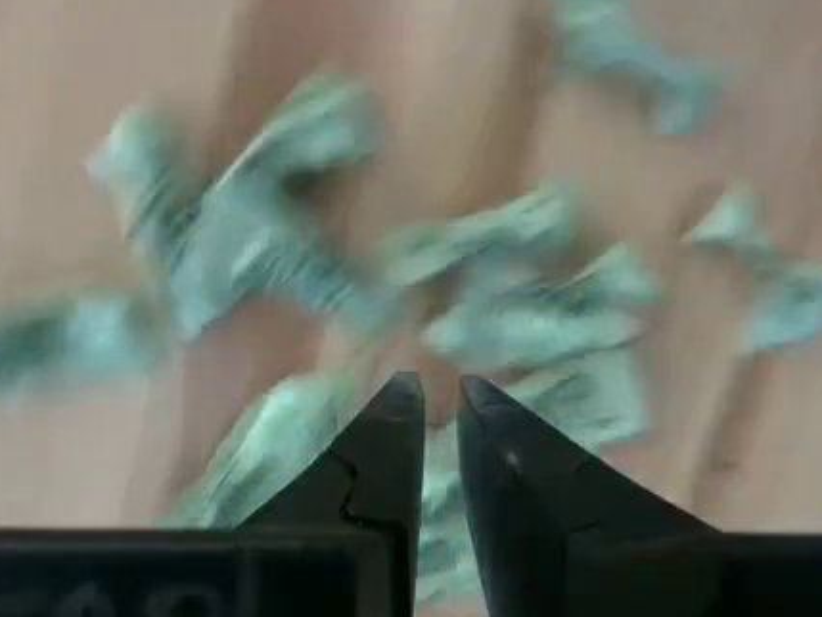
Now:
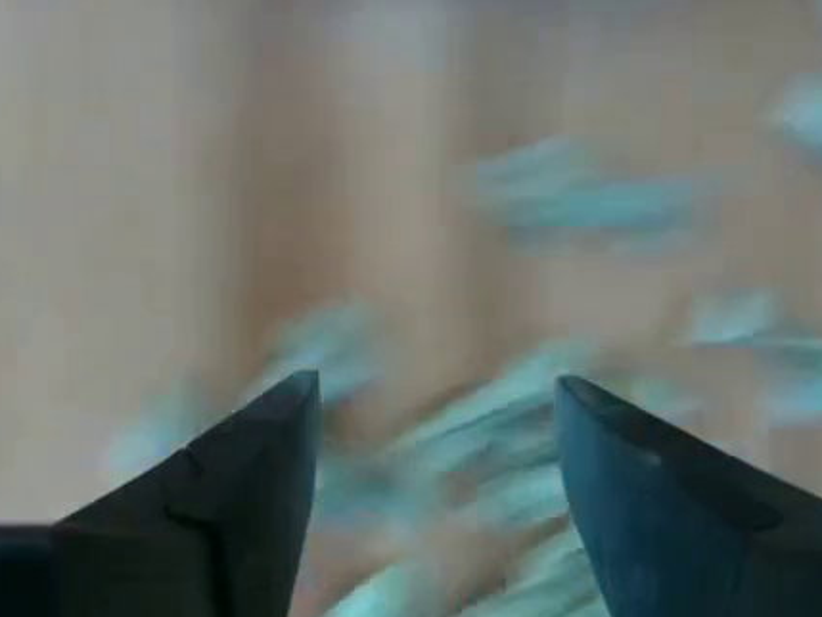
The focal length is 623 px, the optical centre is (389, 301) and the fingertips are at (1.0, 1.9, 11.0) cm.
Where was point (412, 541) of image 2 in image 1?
[369, 348]
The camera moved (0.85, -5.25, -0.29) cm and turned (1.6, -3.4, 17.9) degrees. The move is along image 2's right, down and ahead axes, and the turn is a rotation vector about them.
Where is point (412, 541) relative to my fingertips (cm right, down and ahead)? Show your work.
Match in image 1: (369, 348)
Lens distortion: small
Corrected for the turn = (369, 348) rotated by (-1.6, 3.4, -17.9) degrees = (424, 363)
Shift in y = 363 - 541 = -178 px
Pixels from centre = 363 - 301 = 62 px
Depth = (focal length * move down - pixels from centre * move ahead) / shift = (623 * (-5.25) - 62 * (-0.29)) / (-178) = (-3270.75 - (-17.98)) / (-178) = -3252.77 / (-178) = 18.3 cm
Right of the camera = (x - centre x) * depth / focal length = (412 - 389) * 18.3 / 623 = 0.7 cm
Down from the camera = (y - centre y) * depth / focal length = (541 - 301) * 18.3 / 623 = 7.0 cm
Offset = (right, down, depth) - fingertips = (0.7, 7.0, 18.3) - (1.0, 1.9, 11.0) = (-0.3, 5.1, 7.3) cm
Would the fingertips close on that exact spot? no
